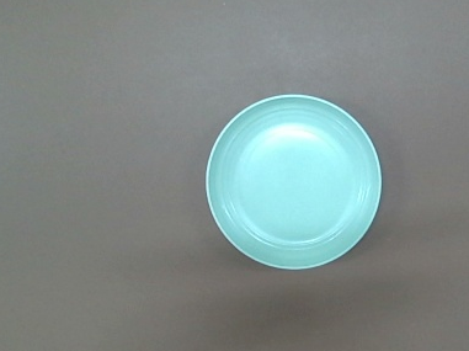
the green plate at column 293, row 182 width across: 19.9 cm.
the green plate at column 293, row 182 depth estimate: 56.0 cm.
